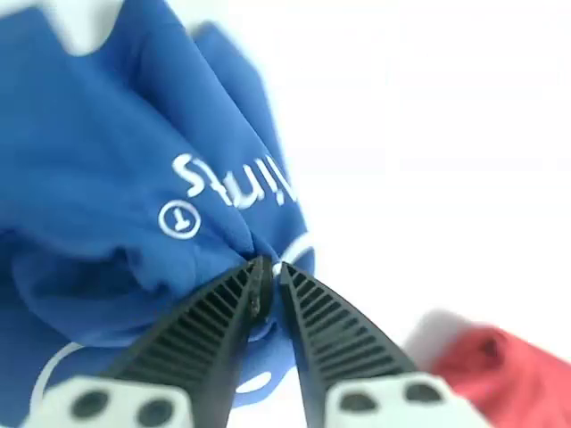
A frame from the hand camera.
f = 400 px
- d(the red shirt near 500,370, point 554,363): 4.5 cm
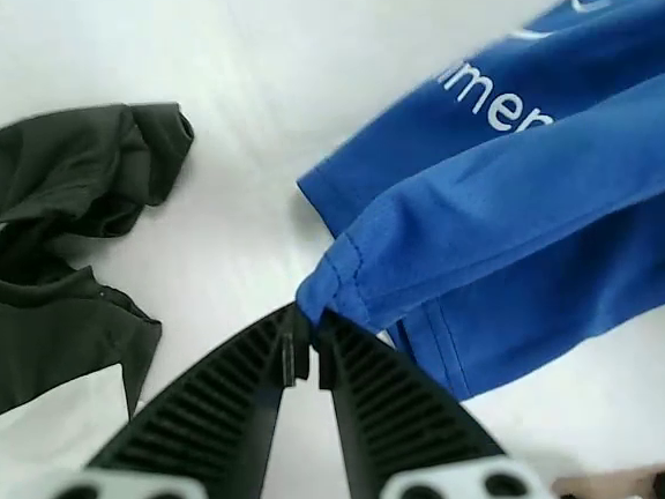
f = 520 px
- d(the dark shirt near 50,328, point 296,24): 18.3 cm
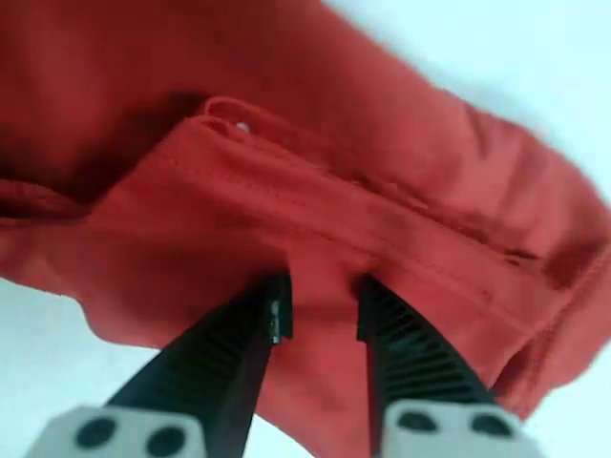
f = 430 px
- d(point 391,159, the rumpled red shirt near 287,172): 3.0 cm
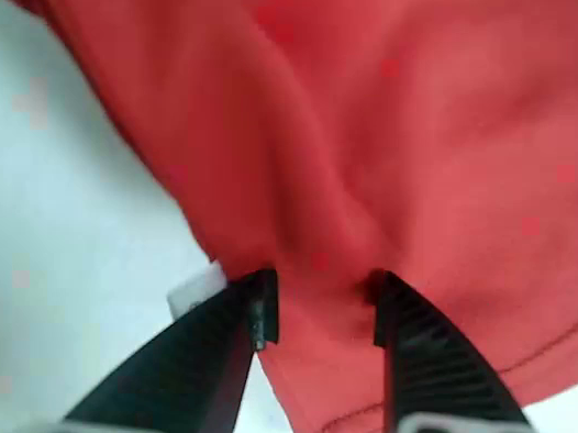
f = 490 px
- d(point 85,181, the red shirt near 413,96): 9.2 cm
